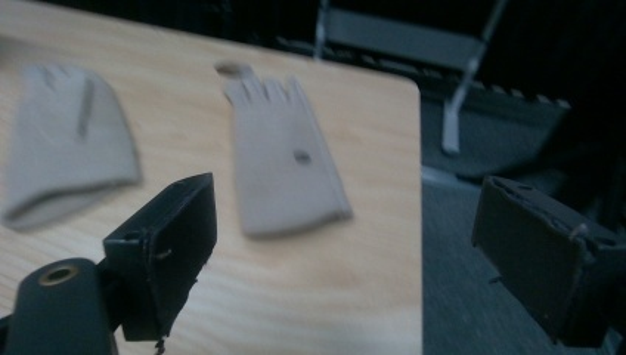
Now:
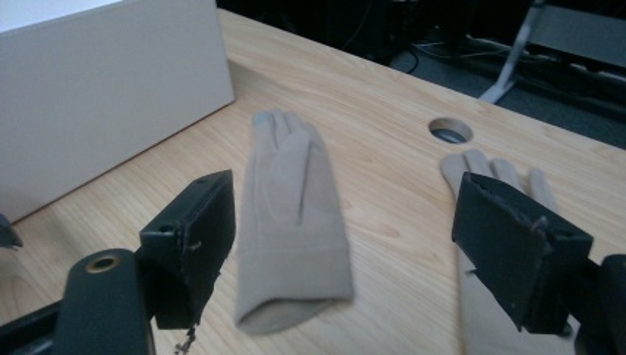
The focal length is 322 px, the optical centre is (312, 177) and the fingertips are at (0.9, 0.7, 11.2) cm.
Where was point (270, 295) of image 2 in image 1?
[43, 188]
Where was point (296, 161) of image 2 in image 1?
[74, 96]
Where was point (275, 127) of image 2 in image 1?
[49, 76]
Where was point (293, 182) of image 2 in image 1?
[71, 111]
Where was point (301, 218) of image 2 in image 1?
[83, 136]
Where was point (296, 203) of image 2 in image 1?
[75, 125]
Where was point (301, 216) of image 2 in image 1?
[83, 135]
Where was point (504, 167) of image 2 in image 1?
[272, 86]
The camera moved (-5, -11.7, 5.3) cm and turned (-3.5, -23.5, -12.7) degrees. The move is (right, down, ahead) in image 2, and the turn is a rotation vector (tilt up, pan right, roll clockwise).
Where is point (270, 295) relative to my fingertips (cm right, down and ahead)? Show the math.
Same point in image 1: (43, 188)
Lens distortion: small
Corrected for the turn = (43, 188) rotated by (3.5, 23.5, 12.7) degrees = (221, 133)
Shift in y = 133 - 295 = -162 px
Pixels from centre = 133 - 177 = -44 px
Depth = (focal length * move down - pixels from centre * move ahead) / shift = (322 * (-11.7) - (-44) * 5.3) / (-162) = (-3767.4 - (-233.2)) / (-162) = -3534.2 / (-162) = 21.8 cm
Right of the camera = (x - centre x) * depth / focal length = (270 - 312) * 21.8 / 322 = -2.8 cm
Down from the camera = (y - centre y) * depth / focal length = (295 - 177) * 21.8 / 322 = 8.0 cm
Offset = (right, down, depth) - fingertips = (-2.8, 8.0, 21.8) - (0.9, 0.7, 11.2) = (-3.7, 7.3, 10.6) cm
Between the fingers? no
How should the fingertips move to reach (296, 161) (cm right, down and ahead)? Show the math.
Same point in image 1: (74, 96)
Lens distortion: small
Corrected for the turn = (74, 96) rotated by (3.5, 23.5, 12.7) degrees = (255, 60)
Shift in y = 60 - 161 = -101 px
Pixels from centre = 60 - 177 = -117 px
Depth = (focal length * move down - pixels from centre * move ahead) / shift = (322 * (-11.7) - (-117) * 5.3) / (-101) = (-3767.4 - (-620.1)) / (-101) = -3147.3 / (-101) = 31.2 cm
Right of the camera = (x - centre x) * depth / focal length = (296 - 312) * 31.2 / 322 = -1.6 cm
Down from the camera = (y - centre y) * depth / focal length = (161 - 177) * 31.2 / 322 = -1.6 cm
Offset = (right, down, depth) - fingertips = (-1.6, -1.6, 31.2) - (0.9, 0.7, 11.2) = (-2.5, -2.3, 20.0) cm
Between the fingers? no
